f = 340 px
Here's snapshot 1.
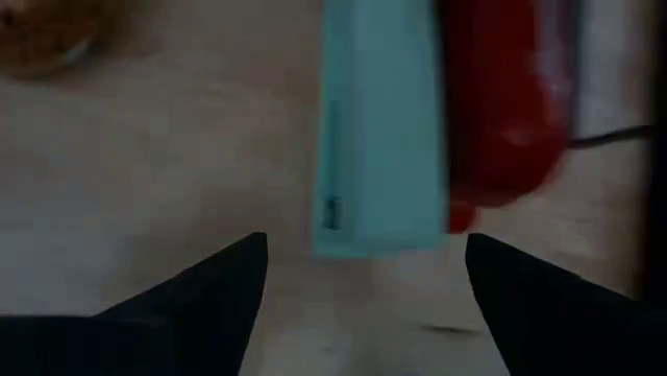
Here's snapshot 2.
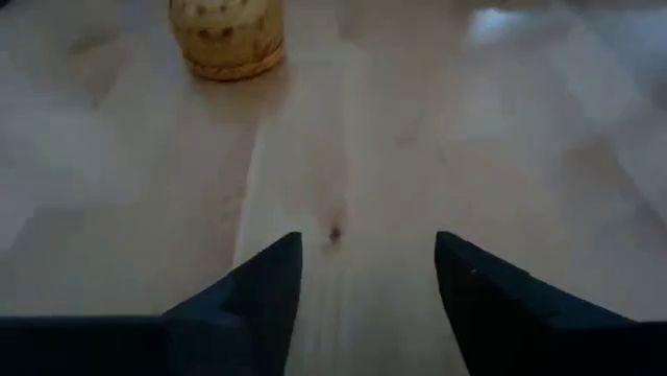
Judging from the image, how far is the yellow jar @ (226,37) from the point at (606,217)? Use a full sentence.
Taking depth into account, the yellow jar @ (226,37) and the point at (606,217) are 198 mm apart.

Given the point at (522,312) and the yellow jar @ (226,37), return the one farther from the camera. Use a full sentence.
Comparing the point at (522,312) with the yellow jar @ (226,37), the object at greater depth is the yellow jar @ (226,37).

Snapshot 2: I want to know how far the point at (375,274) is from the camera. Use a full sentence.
Seen from the camera, the point at (375,274) lies at a depth of 120 mm.

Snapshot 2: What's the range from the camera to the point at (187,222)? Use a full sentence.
Relative to the camera, the point at (187,222) sits at a depth of 134 mm.

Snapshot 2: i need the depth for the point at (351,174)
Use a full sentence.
The z-distance from the camera to the point at (351,174) is 150 mm.

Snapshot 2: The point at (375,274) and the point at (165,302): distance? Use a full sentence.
Measured in 3D, the distance from the point at (375,274) to the point at (165,302) is 73 mm.

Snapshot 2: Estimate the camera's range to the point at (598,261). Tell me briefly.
The scene depth at the point at (598,261) is 123 mm.

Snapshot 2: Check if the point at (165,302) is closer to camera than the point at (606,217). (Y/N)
Y.

